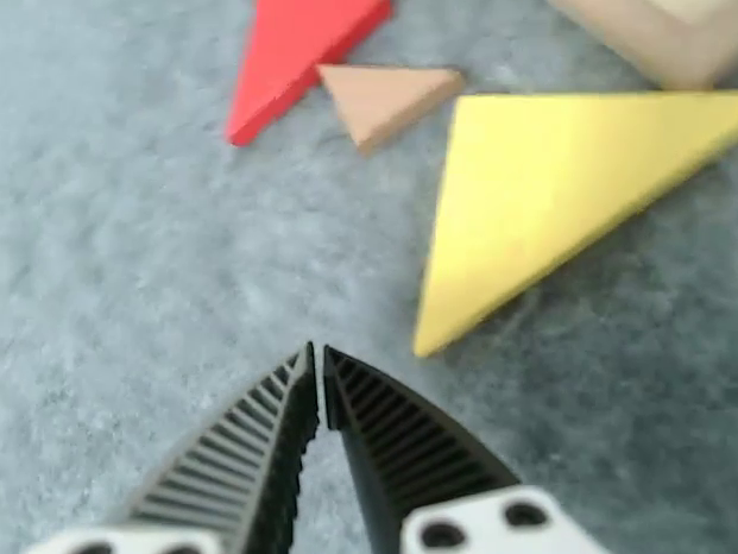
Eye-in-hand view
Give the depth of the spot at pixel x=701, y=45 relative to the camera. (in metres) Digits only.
0.119
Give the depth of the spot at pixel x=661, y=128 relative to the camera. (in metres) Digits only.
0.122
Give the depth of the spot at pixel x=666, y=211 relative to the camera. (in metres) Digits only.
0.125
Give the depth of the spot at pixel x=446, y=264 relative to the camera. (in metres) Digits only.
0.144
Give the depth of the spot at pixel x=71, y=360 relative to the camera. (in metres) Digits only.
0.220
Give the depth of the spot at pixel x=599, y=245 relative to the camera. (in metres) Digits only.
0.131
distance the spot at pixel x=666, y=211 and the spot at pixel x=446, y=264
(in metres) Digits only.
0.053
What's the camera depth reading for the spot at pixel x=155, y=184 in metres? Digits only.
0.210
